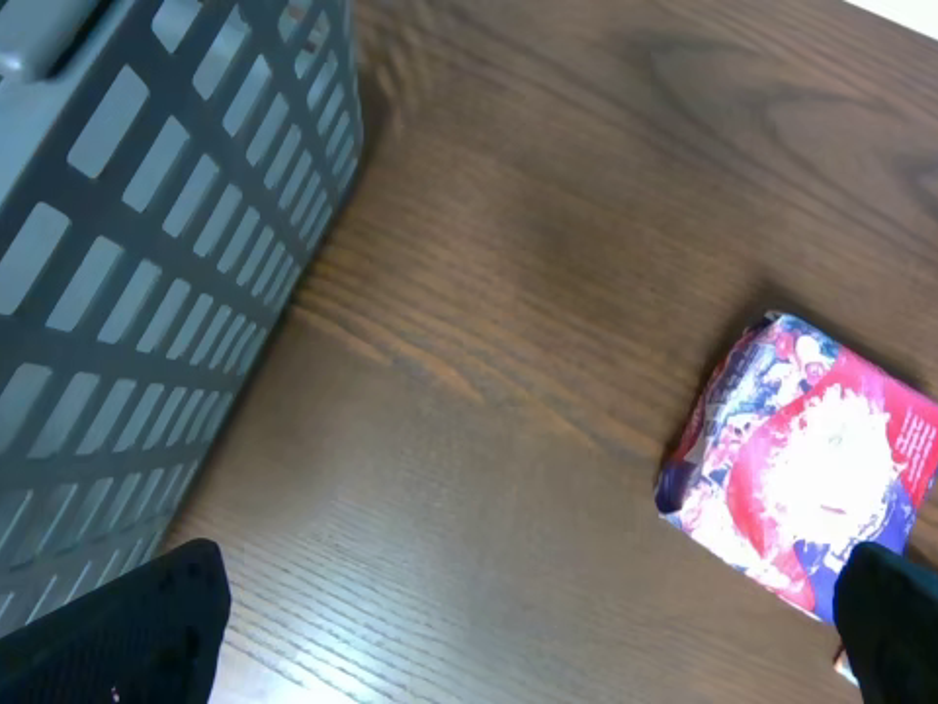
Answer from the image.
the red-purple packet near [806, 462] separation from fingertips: 268 millimetres
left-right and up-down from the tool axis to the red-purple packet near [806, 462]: 141 millimetres to the right, then 119 millimetres down
